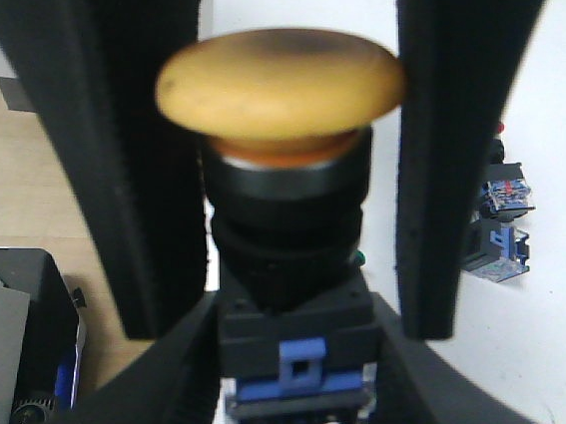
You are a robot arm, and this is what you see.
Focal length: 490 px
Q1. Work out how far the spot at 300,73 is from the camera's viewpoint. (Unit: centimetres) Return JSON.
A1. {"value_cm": 7.0}

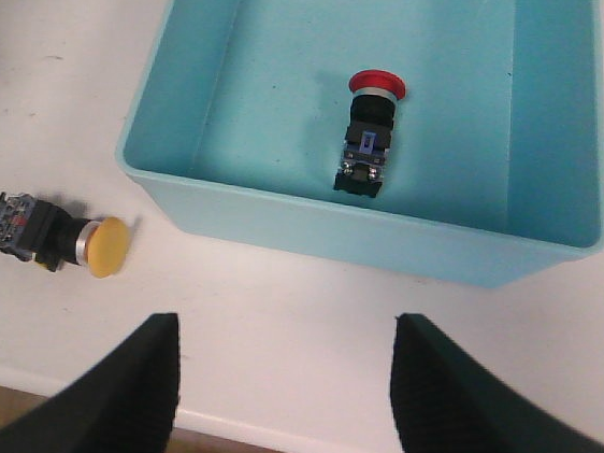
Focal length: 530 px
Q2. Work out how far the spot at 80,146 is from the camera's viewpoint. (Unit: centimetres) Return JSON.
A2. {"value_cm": 38.3}

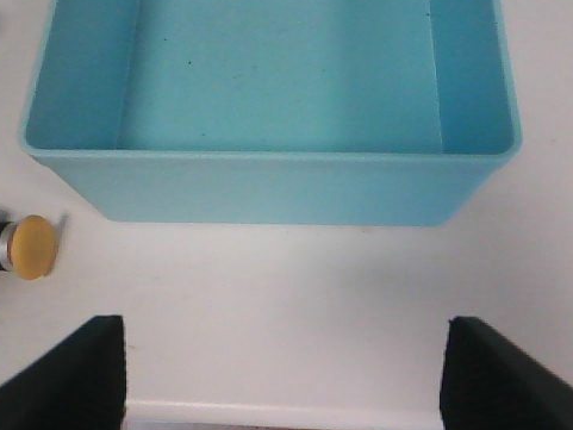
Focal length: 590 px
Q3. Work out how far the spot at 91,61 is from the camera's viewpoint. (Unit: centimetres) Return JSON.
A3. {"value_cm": 37.0}

